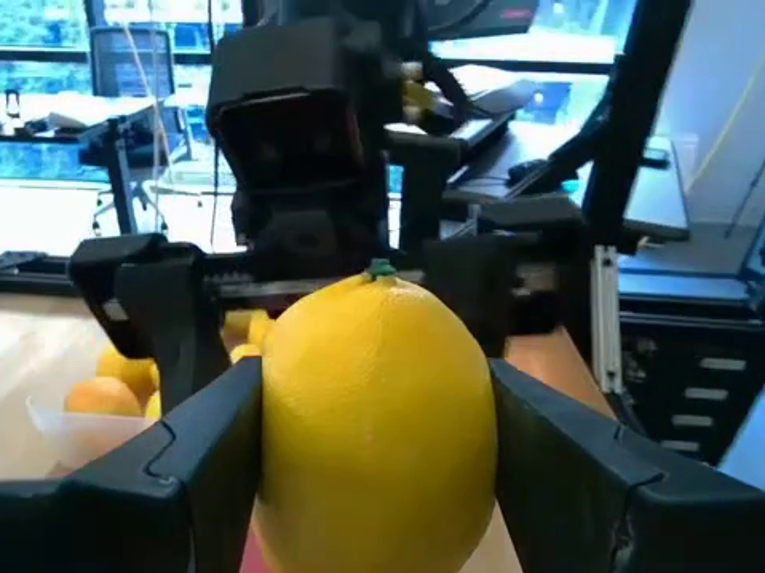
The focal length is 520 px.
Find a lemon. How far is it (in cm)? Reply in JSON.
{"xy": [374, 503], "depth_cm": 8.4}
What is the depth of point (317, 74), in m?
0.15
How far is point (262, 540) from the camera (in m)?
0.10
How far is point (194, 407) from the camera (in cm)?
7.9
